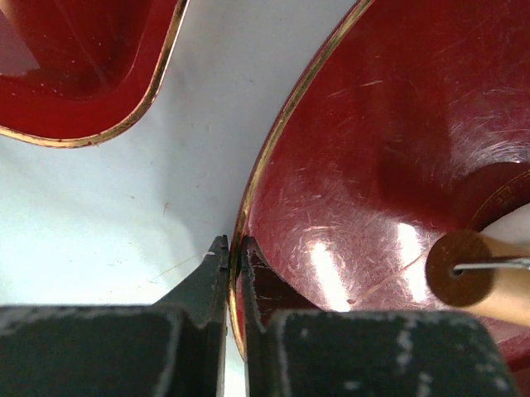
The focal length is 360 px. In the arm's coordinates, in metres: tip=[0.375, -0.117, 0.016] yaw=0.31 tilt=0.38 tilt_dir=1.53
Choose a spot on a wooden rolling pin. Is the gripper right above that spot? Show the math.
Wooden rolling pin: at (522, 297)
Spot straight below the gripper: (235, 237)
Offset right in the image ≈ 0.097 m
Offset up in the image ≈ -0.004 m
Image right, in the arm's axes = (cos(yaw), sin(yaw)) = (cos(0.31), sin(0.31)) = (0.952, 0.305)
Image up, in the arm's axes = (-sin(yaw), cos(yaw)) = (-0.305, 0.952)
Move = offset right × image right + offset up × image up = 0.097 × (0.952, 0.305) + (-0.004) × (-0.305, 0.952) = (0.094, 0.026) m
Target = tip + move = (0.375, -0.117) + (0.094, 0.026) = (0.469, -0.091) m
Length of the move = √(0.094² + 0.026²) = 0.098 m
Lined up (within 0.02 m)? 0.098 ≥ 0.02, so no
